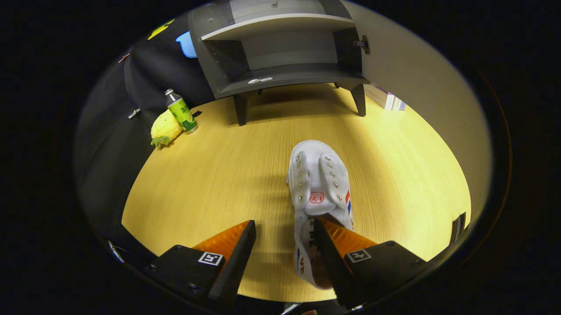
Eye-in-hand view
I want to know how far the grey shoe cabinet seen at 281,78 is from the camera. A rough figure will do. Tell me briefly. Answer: Around 25 centimetres.
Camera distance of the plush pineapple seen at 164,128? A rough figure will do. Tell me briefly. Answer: Close to 37 centimetres.
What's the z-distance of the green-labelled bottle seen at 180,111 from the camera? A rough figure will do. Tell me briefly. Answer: Maybe 35 centimetres.
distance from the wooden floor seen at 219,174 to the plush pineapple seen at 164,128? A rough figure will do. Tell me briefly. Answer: I'd say 36 centimetres.
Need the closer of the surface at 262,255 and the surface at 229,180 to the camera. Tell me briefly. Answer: The surface at 262,255 sits closer.
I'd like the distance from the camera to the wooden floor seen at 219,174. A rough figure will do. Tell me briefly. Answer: 26 centimetres or so.
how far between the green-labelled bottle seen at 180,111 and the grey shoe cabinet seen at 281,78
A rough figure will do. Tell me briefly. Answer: Roughly 35 centimetres.
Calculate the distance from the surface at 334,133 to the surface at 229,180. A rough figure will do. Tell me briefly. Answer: I'd say 23 centimetres.
